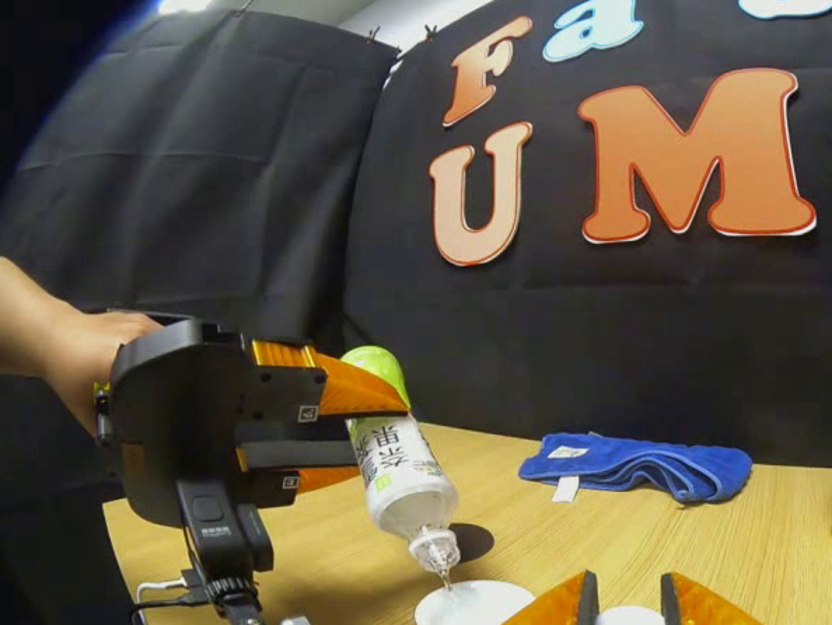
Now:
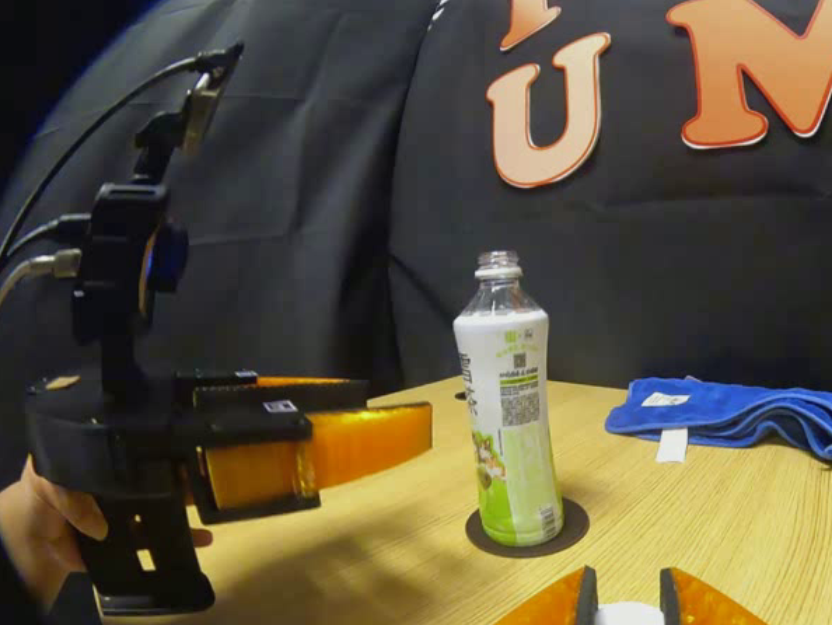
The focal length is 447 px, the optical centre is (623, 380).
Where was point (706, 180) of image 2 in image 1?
[601, 269]
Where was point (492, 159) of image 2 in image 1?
[433, 235]
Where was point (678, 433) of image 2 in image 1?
[572, 480]
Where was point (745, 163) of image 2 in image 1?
[632, 255]
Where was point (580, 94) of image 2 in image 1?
[505, 182]
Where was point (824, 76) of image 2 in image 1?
[699, 174]
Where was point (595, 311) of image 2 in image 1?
[514, 374]
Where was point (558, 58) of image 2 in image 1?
[489, 143]
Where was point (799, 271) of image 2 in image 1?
[672, 347]
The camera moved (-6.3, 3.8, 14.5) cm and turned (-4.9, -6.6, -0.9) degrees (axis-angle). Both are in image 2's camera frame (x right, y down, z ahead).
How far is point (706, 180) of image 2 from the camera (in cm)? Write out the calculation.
Match in image 1: (601, 269)
Lens distortion: too large to triangulate
Estimated depth ~ 51.5 cm
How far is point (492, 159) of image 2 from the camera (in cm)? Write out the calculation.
Match in image 1: (433, 235)
Lens distortion: too large to triangulate
Estimated depth ~ 72.3 cm
